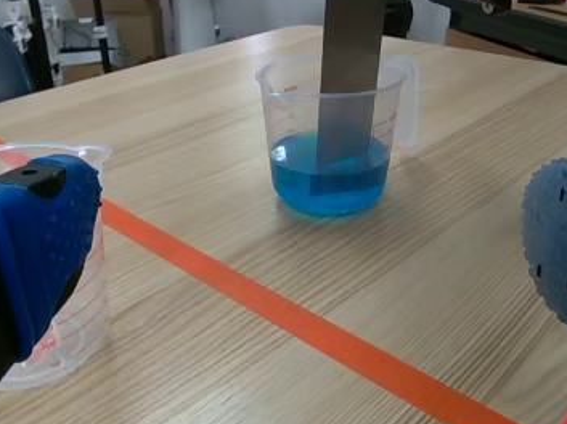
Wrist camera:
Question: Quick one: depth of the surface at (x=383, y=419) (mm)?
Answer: 262 millimeters or so.

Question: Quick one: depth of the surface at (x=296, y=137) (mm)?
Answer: 381 millimeters or so.

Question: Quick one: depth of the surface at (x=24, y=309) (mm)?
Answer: 98 millimeters or so.

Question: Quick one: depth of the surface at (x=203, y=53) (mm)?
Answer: 803 millimeters or so.

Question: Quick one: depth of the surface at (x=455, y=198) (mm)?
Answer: 436 millimeters or so.

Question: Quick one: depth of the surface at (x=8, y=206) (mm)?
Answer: 91 millimeters or so.

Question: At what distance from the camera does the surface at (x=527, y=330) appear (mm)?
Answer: I'd estimate 313 millimeters.

